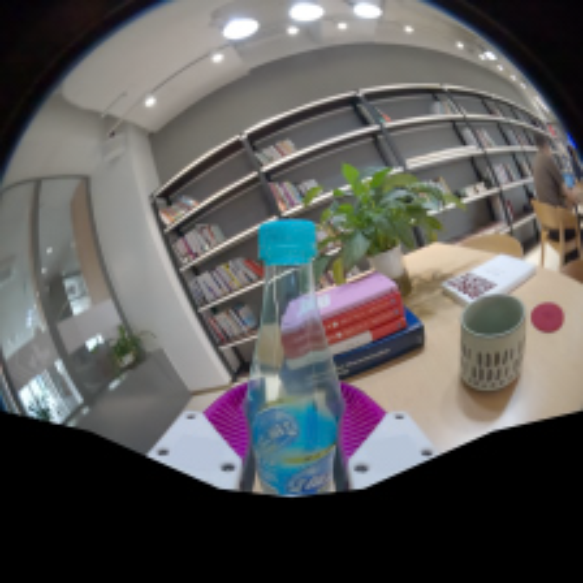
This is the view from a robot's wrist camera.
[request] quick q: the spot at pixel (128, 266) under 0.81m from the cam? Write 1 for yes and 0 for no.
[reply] 0
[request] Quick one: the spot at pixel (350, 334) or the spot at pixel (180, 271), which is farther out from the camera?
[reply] the spot at pixel (180, 271)
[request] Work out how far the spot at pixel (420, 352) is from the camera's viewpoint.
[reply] 0.32m
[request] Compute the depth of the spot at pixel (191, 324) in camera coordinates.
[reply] 1.95m
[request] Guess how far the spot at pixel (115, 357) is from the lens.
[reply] 1.76m
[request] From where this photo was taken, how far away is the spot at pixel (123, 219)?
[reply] 1.75m
